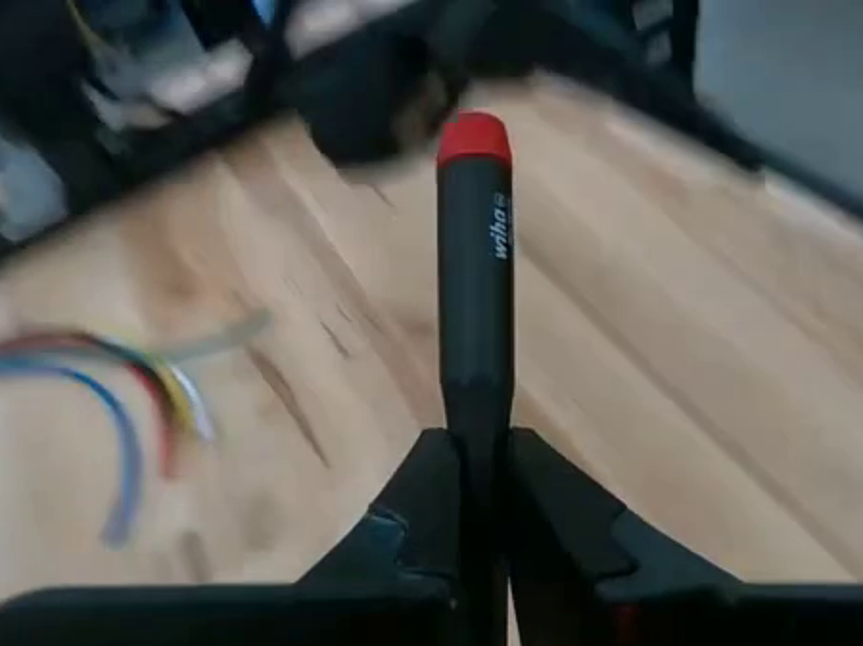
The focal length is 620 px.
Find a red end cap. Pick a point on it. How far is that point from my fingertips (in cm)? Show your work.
Where the fingertips would meet: at (490, 460), depth ≈ 11.0 cm
Red end cap: at (476, 137), depth ≈ 10.8 cm
Ahead = object depth - fingertip depth = 10.8 - 11.0 = -0.2 cm
Right of the fingertips ≈ -0.2 cm
Down from the fingertips ≈ -5.6 cm
Straight-line distance = √(ahead² + right² + down²) = √((-0.2)² + (-0.2)² + (-5.6)²) = 5.6 cm
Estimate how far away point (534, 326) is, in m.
0.326
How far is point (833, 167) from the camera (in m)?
0.341
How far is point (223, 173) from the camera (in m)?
0.498
